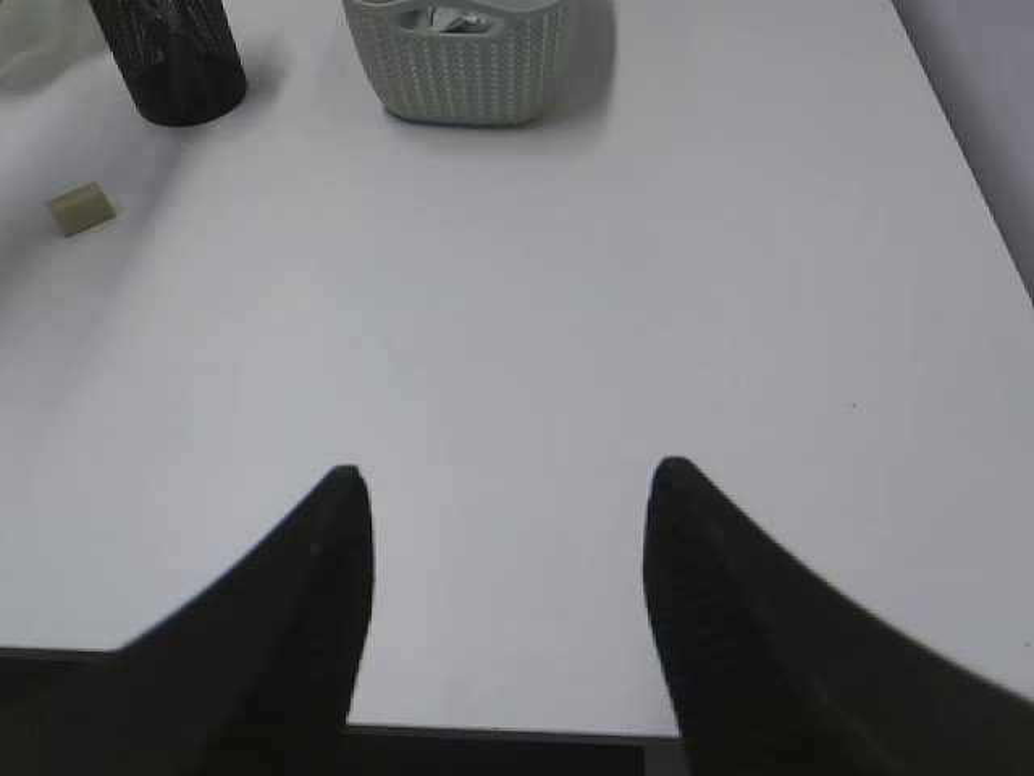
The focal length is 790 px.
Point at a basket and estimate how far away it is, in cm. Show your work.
Pixel: (493, 76)
Endpoints: (362, 63), (564, 63)
Size in the image = 564 − 362 = 202 px
Real size ≈ 12.8 cm
Depth = focal length × real size / size in the image = 790 × 12.8 / 202 = 50.1 cm
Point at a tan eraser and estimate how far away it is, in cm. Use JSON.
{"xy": [84, 209], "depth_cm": 47.1}
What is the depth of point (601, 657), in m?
0.315
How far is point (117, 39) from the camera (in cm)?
50.4
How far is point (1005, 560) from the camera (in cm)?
33.6
